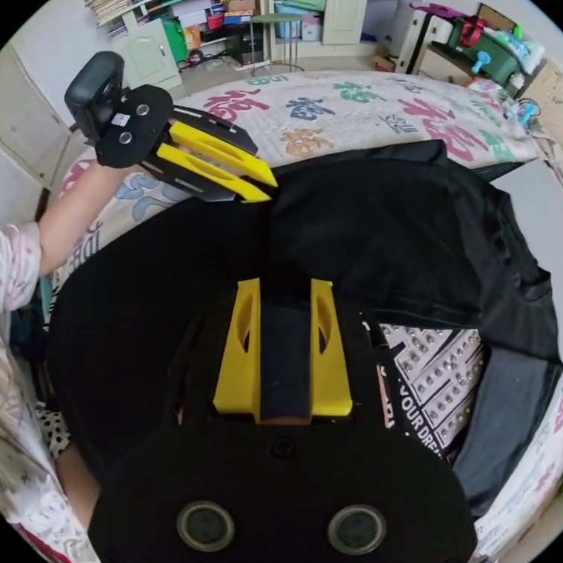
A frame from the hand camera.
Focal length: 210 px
Q: What is the depth value of point (434, 395)? Give it in centimetres.
A: 13.6
Q: What is the depth value of point (395, 186)? Give it in centimetres.
A: 20.7
Q: What is the depth value of point (415, 277)? Give it in centimetres.
A: 17.0
